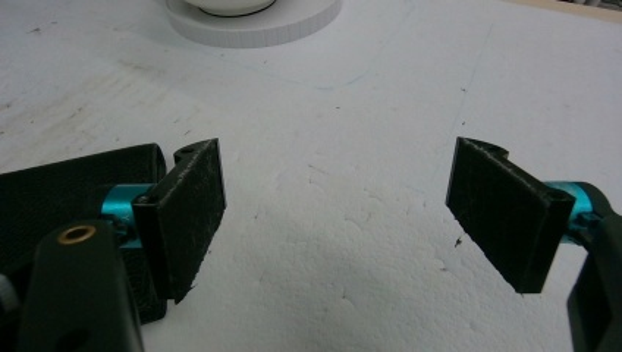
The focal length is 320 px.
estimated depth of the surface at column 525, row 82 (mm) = 221
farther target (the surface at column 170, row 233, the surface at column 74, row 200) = surface at column 74, row 200
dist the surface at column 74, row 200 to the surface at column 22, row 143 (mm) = 96
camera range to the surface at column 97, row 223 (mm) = 68
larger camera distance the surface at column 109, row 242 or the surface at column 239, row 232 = surface at column 239, row 232
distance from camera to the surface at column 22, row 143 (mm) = 200
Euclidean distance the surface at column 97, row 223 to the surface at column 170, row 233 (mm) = 15
